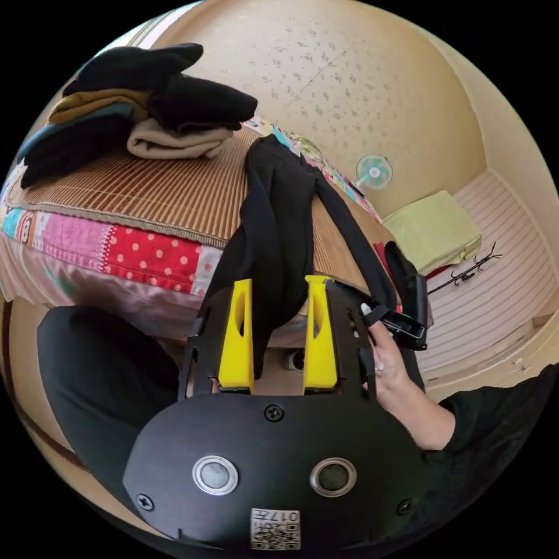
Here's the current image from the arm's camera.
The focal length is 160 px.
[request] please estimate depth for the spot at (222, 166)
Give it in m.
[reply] 0.339 meters
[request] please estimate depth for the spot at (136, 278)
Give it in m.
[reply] 0.168 meters
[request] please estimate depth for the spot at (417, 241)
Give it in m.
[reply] 1.963 meters
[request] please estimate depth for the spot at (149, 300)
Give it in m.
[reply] 0.201 meters
